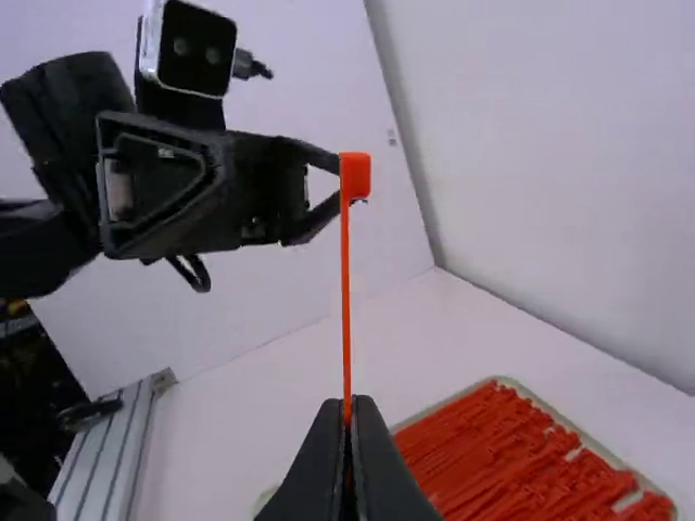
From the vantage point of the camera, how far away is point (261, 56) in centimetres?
76.5

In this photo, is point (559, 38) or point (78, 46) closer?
point (559, 38)

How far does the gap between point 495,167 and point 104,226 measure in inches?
24.66

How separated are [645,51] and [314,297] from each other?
26.55 inches

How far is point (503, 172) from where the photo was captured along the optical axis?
0.676 metres

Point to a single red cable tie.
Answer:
(348,292)

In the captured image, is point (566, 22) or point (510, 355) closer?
point (566, 22)

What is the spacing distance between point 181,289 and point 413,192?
0.515 meters

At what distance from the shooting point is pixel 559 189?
581 millimetres

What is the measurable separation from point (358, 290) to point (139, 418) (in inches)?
18.97

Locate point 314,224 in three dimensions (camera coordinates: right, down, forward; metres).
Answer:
(-0.019, -0.023, 0.240)

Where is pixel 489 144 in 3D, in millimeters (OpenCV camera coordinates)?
(226, -195, 685)

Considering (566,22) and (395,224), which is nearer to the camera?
(566,22)

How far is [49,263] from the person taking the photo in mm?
263

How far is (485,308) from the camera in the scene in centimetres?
76.5

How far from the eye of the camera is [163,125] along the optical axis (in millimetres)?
174

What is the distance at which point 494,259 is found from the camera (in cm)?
79.0

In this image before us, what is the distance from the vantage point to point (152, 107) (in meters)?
0.226
